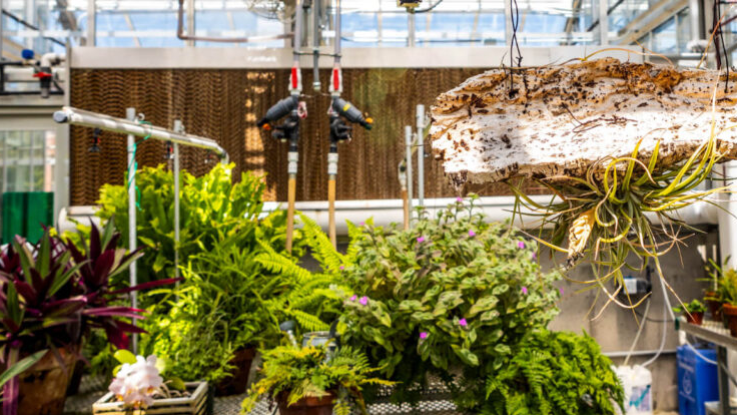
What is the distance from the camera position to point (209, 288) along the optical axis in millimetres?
2067

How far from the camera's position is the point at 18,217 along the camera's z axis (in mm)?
4037

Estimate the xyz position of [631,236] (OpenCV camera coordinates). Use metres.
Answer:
(0.48, 0.05, 0.97)

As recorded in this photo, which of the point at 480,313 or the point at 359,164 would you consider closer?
the point at 480,313

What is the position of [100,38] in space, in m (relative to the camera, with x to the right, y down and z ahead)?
(-1.74, -1.10, 3.68)

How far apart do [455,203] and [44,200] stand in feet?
10.6

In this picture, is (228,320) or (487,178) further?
(228,320)

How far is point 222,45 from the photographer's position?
3.78 m

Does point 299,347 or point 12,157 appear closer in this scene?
point 299,347

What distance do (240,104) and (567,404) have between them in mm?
2786

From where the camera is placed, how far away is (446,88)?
12.3ft

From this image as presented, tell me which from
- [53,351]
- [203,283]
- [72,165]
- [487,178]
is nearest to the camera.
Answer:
[487,178]

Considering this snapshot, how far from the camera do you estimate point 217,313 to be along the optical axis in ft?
6.68

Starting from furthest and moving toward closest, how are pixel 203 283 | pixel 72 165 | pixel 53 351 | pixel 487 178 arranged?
pixel 72 165 > pixel 203 283 > pixel 53 351 > pixel 487 178

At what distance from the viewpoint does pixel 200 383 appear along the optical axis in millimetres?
1802

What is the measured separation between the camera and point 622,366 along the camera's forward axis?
3.81 m

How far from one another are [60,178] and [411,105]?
2478 mm

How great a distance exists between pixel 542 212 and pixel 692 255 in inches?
140

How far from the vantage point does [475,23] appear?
3947mm

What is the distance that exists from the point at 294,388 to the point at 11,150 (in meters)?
3.53

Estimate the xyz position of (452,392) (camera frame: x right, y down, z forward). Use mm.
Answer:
(285, 626, 1830)

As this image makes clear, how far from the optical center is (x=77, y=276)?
188 cm

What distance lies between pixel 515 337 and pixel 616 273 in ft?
3.47
